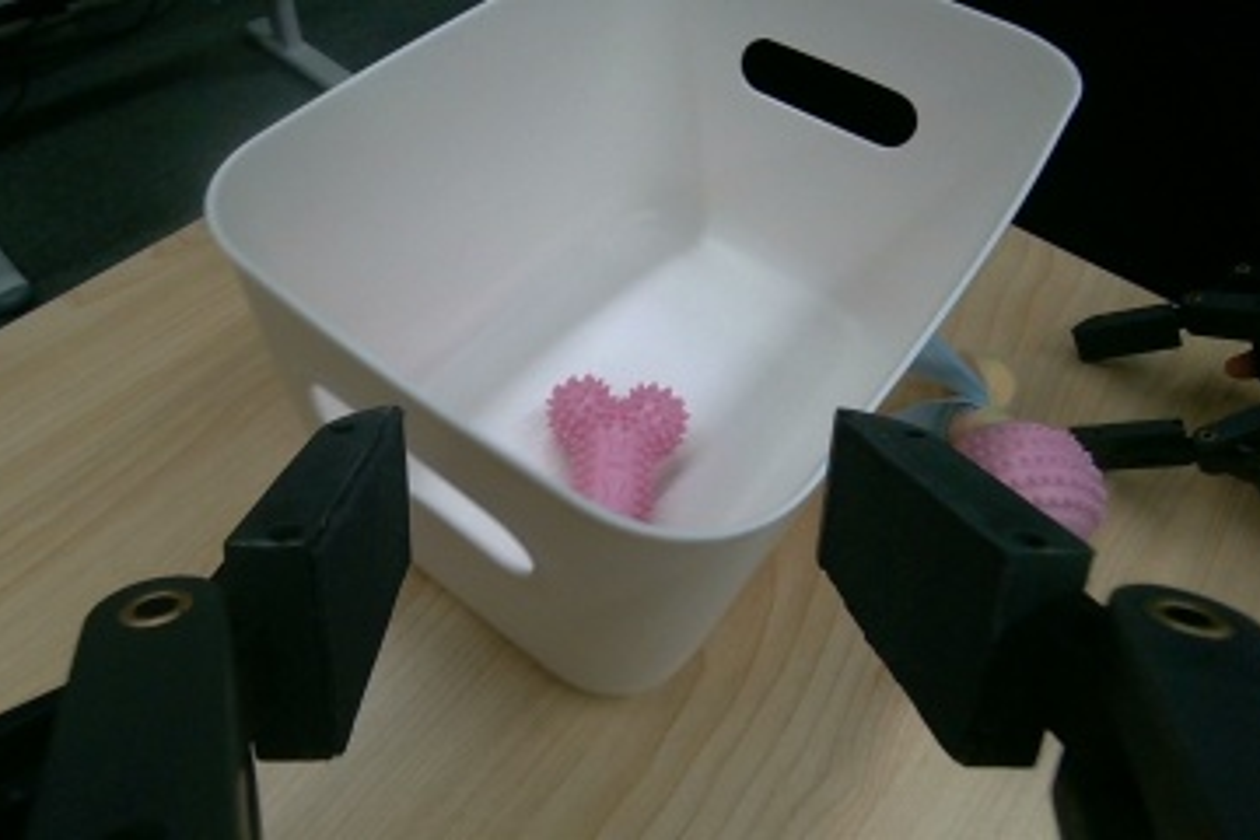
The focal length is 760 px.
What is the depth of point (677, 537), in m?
0.15
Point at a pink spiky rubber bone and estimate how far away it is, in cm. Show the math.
Position in the image: (617, 432)
Edges: (551, 419), (663, 457)
Apparent size = sqrt((663 - 551)**2 + (457 - 419)**2) = 118 px
Physical size ~ 4.8 cm
Distance from the camera = focal length * physical size / apparent size = 760 * 4.8 / 118 = 30.9 cm
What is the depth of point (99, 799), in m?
0.05
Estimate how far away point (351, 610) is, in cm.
8.0
